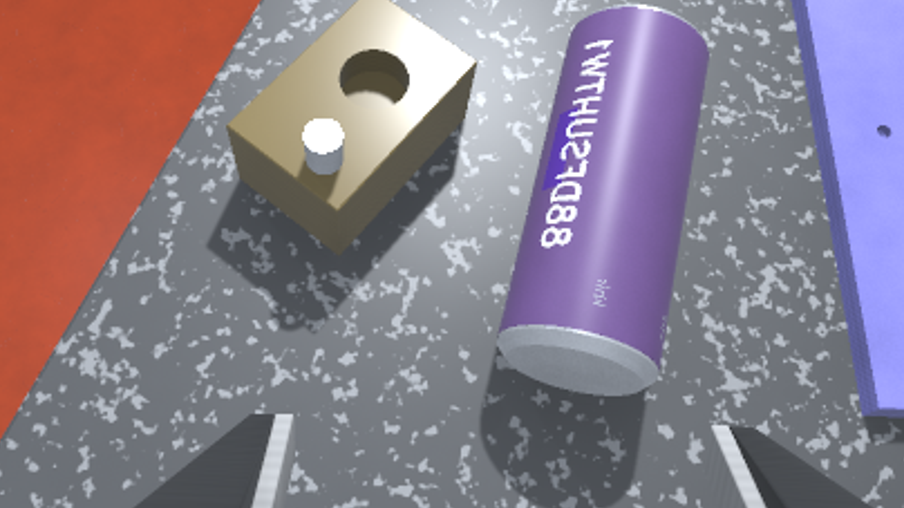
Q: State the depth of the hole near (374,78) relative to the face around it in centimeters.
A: 1.4 centimeters
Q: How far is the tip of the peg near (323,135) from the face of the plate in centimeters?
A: 1.5 centimeters
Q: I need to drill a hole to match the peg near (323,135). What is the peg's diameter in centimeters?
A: 1.3 centimeters
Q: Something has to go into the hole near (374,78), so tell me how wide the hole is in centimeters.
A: 2.5 centimeters
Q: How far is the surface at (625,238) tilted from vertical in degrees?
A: 82°
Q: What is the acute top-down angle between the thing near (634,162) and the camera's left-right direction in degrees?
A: 76°
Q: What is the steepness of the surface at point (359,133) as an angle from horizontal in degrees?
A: 0°
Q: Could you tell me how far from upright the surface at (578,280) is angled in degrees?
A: 72°
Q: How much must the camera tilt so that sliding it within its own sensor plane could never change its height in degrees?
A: 22°
